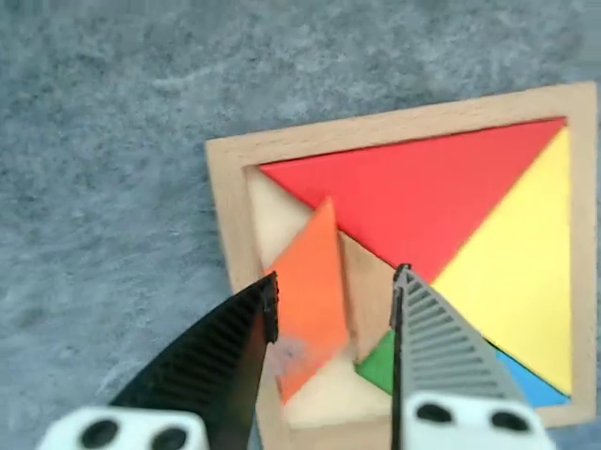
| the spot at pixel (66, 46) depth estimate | 133 mm |
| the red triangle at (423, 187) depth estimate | 133 mm |
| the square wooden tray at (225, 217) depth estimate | 135 mm |
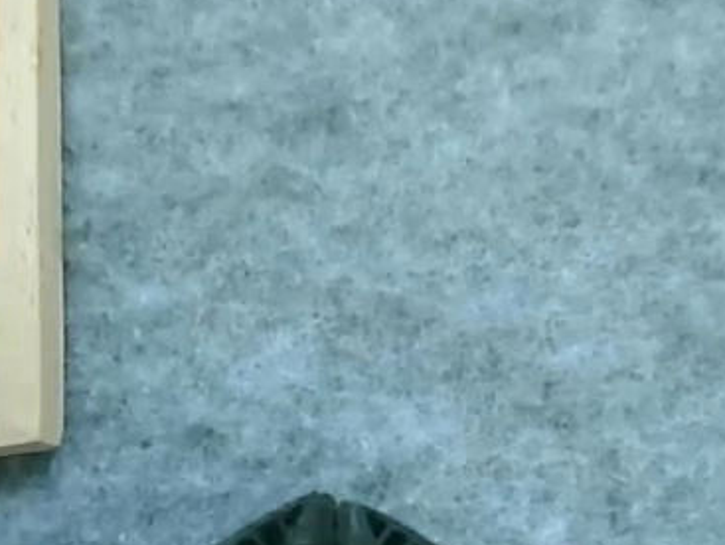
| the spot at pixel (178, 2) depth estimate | 179 mm |
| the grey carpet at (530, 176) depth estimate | 155 mm |
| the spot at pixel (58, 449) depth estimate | 154 mm |
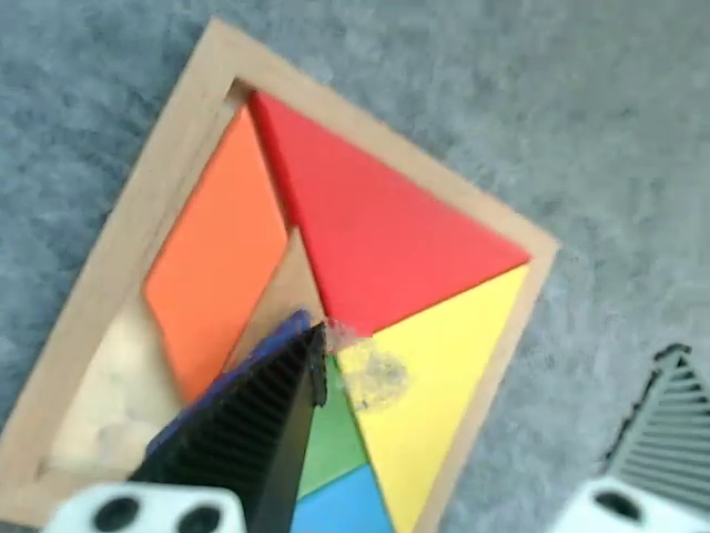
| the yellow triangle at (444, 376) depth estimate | 147 mm |
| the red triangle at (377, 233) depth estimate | 133 mm |
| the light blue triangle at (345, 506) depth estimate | 138 mm |
